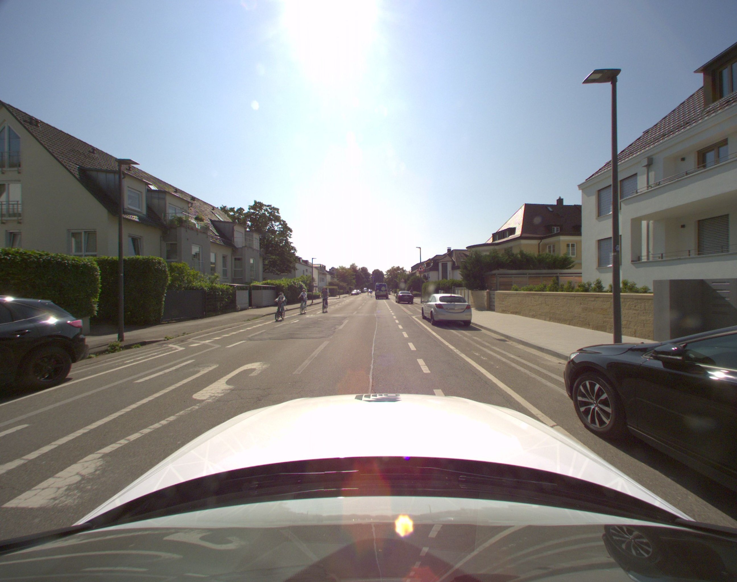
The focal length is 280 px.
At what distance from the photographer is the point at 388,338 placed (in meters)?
8.60

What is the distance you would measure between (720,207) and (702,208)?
46 cm

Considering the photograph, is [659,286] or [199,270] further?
[199,270]

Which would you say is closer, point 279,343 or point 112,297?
point 279,343

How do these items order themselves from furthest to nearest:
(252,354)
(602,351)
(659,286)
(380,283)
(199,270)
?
(380,283) > (199,270) > (659,286) > (252,354) > (602,351)

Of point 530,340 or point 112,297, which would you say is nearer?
point 530,340

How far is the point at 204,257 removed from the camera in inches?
887

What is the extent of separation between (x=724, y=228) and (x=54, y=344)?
69.0 feet

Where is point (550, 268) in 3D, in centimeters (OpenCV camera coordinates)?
(1200, -136, 1869)

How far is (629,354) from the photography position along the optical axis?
2703mm

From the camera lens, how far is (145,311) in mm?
12760

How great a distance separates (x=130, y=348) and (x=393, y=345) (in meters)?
8.21

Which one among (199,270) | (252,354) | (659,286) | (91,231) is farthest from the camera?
(199,270)

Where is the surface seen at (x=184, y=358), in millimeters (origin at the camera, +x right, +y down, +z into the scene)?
(-4468, 1612, 6515)

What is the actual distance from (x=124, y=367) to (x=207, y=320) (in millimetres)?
10534

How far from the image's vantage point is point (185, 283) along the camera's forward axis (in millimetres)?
17458

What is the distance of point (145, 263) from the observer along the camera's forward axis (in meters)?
12.7

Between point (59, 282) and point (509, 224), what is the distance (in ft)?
131

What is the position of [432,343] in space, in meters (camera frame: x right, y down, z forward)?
(1.66, 1.50, 7.73)

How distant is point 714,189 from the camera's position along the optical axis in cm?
959

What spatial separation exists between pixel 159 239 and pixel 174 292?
785 centimetres

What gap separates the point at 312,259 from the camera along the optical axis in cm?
3641

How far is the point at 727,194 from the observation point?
376 inches
